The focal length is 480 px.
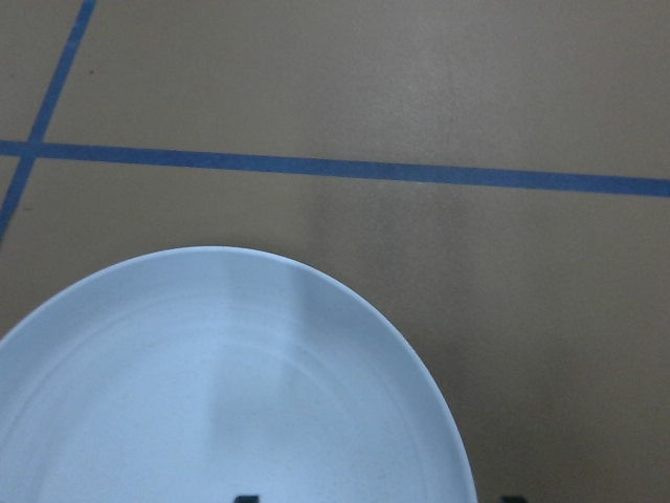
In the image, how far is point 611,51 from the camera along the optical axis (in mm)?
273

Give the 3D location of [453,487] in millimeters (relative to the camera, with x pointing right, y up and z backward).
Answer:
(46, -93, -189)

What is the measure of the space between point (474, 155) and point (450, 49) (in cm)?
7.1

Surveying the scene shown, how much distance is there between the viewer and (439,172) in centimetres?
25.6

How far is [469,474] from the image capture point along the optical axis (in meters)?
0.182

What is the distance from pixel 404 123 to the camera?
26.8cm

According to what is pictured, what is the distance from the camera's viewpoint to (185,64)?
0.295 metres

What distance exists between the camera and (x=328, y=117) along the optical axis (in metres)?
0.273

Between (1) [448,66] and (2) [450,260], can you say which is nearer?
(2) [450,260]

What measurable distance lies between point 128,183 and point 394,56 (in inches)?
6.65

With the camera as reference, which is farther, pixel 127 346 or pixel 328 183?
pixel 328 183

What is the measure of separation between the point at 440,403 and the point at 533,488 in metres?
0.059

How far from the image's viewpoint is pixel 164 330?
0.231 meters

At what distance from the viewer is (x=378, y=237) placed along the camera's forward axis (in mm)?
247

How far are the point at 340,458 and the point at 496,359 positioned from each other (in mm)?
83

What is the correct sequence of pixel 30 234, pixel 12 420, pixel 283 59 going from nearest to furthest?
1. pixel 12 420
2. pixel 30 234
3. pixel 283 59

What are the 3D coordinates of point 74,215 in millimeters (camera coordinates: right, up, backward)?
(-144, 19, -266)

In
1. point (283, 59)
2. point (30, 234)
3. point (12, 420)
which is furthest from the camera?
point (283, 59)

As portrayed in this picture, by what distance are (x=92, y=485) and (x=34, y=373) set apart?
2.24 inches

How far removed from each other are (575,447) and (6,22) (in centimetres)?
41.5

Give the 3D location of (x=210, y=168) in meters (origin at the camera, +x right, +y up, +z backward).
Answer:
(-0.070, 0.045, -0.269)

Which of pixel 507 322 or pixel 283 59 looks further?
pixel 283 59

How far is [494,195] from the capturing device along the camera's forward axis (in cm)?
24.9
